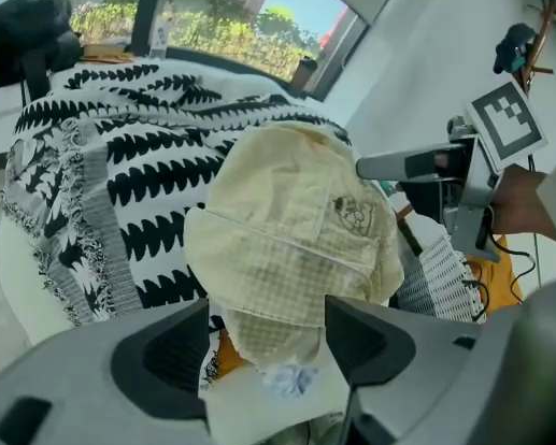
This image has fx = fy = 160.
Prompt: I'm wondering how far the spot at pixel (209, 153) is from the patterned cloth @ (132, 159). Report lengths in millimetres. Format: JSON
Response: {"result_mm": 102}

